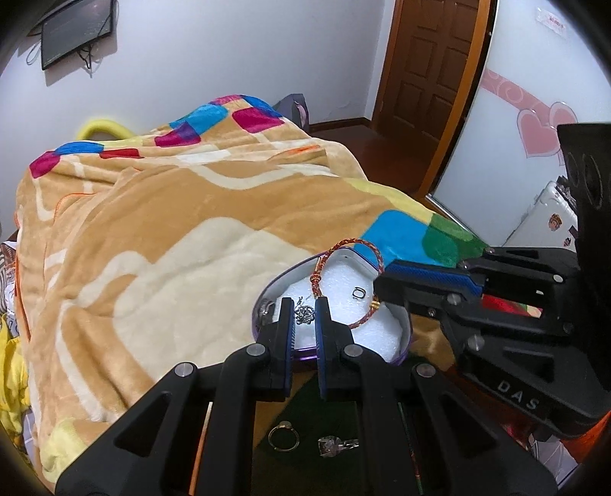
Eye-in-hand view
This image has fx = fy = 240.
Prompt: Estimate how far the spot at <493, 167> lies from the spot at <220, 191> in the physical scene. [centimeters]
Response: approximately 111.2 cm

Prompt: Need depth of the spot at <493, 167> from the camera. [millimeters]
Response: approximately 761 mm

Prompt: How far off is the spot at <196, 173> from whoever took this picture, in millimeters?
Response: approximately 251 mm

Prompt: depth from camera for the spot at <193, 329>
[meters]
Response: approximately 0.156 m

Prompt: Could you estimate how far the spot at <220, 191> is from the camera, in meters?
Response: approximately 0.239 m

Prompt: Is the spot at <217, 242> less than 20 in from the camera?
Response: yes

